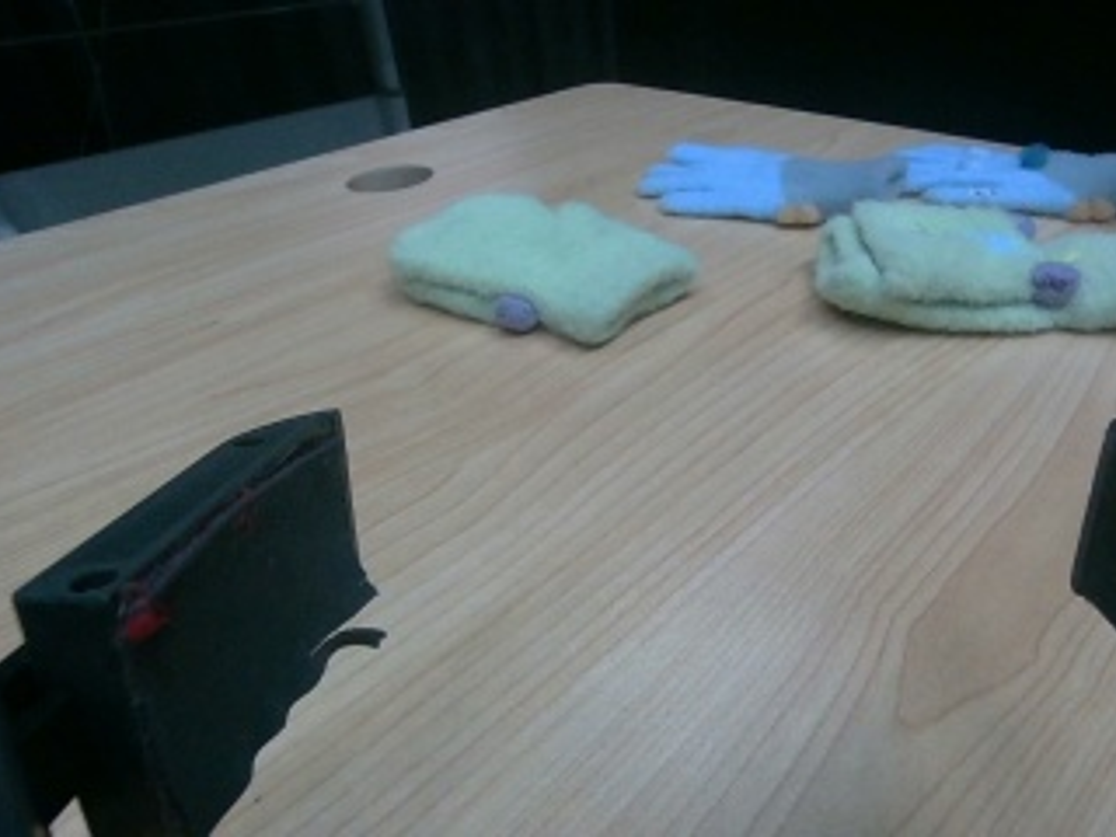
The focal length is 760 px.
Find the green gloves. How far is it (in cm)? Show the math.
Position in the image: (542, 263)
Opposite edges: (401, 232), (676, 296)
Apparent span = √((676 − 401)² + (296 − 232)²) = 282 px
True span ≈ 11.3 cm
Depth = focal length × true span ÷ apparent span = 760 × 11.3 ÷ 282 = 30.5 cm
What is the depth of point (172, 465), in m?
0.220
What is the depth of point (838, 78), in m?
0.674
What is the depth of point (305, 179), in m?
0.444
